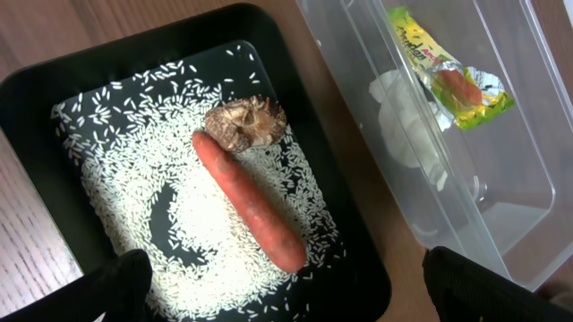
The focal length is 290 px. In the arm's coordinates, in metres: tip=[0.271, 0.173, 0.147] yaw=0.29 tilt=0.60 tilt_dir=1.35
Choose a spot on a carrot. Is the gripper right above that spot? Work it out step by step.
Carrot: at (249, 203)
Where the gripper would land: (228, 212)
Gap right in the picture: about 0.012 m
Gap up in the picture: about 0.010 m
Picture right, in the arm's axes = (cos(yaw), sin(yaw)) = (cos(0.29), sin(0.29)) = (0.958, 0.286)
Picture up, in the arm's axes = (-sin(yaw), cos(yaw)) = (-0.286, 0.958)
Move = gap right * picture right + gap up * picture up = 0.012 * (0.958, 0.286) + 0.010 * (-0.286, 0.958) = (0.009, 0.013) m
Goal = tip + move = (0.271, 0.173) + (0.009, 0.013) = (0.280, 0.186) m
Length of the move = sqrt(0.009^2 + 0.013^2) = 0.016 m
Lined up (within 0.02 m)? 0.016 < 0.02, so yes
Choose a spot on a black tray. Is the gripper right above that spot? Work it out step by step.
Black tray: at (36, 133)
Where the gripper would land: (228, 212)
Gap right in the picture: about -0.130 m
Gap up in the picture: about 0.057 m
Picture right, in the arm's axes = (cos(yaw), sin(yaw)) = (cos(0.29), sin(0.29)) = (0.958, 0.286)
Picture up, in the arm's axes = (-sin(yaw), cos(yaw)) = (-0.286, 0.958)
Move = gap right * picture right + gap up * picture up = -0.130 * (0.958, 0.286) + 0.057 * (-0.286, 0.958) = (-0.141, 0.017) m
Goal = tip + move = (0.271, 0.173) + (-0.141, 0.017) = (0.130, 0.190) m
Length of the move = sqrt((-0.141)^2 + 0.017^2) = 0.142 m
Lined up (within 0.02 m)? 0.142 >= 0.02, so no
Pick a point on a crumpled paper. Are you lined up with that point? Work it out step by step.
Crumpled paper: at (403, 125)
Where the gripper would land: (228, 212)
Gap right in the picture: about 0.115 m
Gap up in the picture: about 0.068 m
Picture right, in the arm's axes = (cos(yaw), sin(yaw)) = (cos(0.29), sin(0.29)) = (0.958, 0.286)
Picture up, in the arm's axes = (-sin(yaw), cos(yaw)) = (-0.286, 0.958)
Move = gap right * picture right + gap up * picture up = 0.115 * (0.958, 0.286) + 0.068 * (-0.286, 0.958) = (0.091, 0.098) m
Goal = tip + move = (0.271, 0.173) + (0.091, 0.098) = (0.362, 0.271) m
Length of the move = sqrt(0.091^2 + 0.098^2) = 0.134 m
Lined up (within 0.02 m)? 0.134 >= 0.02, so no
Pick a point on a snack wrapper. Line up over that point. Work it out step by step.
Snack wrapper: at (447, 76)
Where the gripper would land: (228, 212)
Gap right in the picture: about 0.170 m
Gap up in the picture: about 0.116 m
Picture right, in the arm's axes = (cos(yaw), sin(yaw)) = (cos(0.29), sin(0.29)) = (0.958, 0.286)
Picture up, in the arm's axes = (-sin(yaw), cos(yaw)) = (-0.286, 0.958)
Move = gap right * picture right + gap up * picture up = 0.170 * (0.958, 0.286) + 0.116 * (-0.286, 0.958) = (0.130, 0.160) m
Goal = tip + move = (0.271, 0.173) + (0.130, 0.160) = (0.401, 0.333) m
Length of the move = sqrt(0.130^2 + 0.160^2) = 0.206 m
Lined up before the move (within 0.02 m)? 0.206 >= 0.02, so no
